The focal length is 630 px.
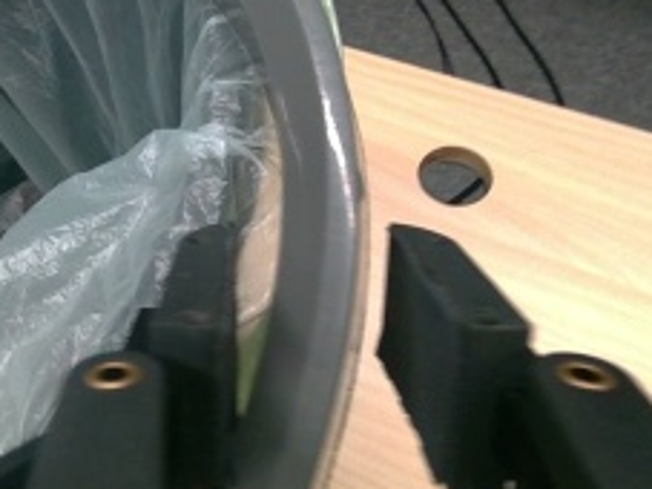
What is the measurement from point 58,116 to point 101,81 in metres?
0.034

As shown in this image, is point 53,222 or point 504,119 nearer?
point 53,222

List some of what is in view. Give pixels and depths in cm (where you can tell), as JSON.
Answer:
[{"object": "ring", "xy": [317, 148]}, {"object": "bag", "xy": [7, 306], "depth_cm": 11.0}]

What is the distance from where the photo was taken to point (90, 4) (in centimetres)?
19.3

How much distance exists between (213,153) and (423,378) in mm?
47

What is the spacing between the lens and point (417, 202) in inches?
16.88

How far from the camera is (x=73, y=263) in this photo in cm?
11.6

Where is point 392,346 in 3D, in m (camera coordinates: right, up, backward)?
(0.010, -0.016, -0.100)

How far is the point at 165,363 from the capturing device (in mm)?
71

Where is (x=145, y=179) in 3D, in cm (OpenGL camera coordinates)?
(-3.5, 1.2, -11.7)

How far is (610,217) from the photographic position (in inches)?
16.60

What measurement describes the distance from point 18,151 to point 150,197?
0.177m

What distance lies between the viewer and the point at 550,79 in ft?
4.248

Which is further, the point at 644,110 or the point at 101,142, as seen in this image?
the point at 644,110

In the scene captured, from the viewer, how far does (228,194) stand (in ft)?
0.324

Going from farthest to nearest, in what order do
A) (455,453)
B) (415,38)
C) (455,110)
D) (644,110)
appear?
(415,38) → (644,110) → (455,110) → (455,453)

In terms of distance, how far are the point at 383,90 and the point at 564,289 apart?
0.192 metres

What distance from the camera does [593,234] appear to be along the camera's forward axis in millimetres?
416
